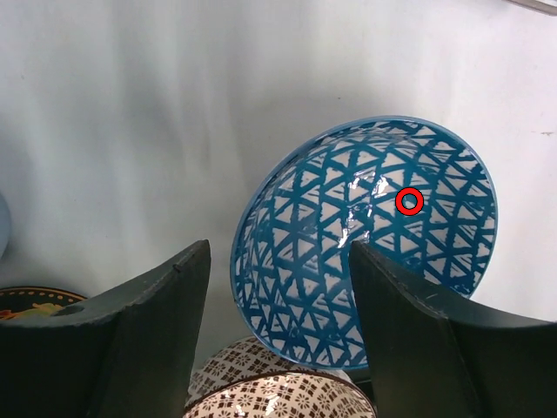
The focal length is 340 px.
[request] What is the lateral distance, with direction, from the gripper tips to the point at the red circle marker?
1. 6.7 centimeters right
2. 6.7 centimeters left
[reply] 1.
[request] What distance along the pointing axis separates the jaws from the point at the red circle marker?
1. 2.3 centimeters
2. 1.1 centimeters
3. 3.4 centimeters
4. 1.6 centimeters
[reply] 3.
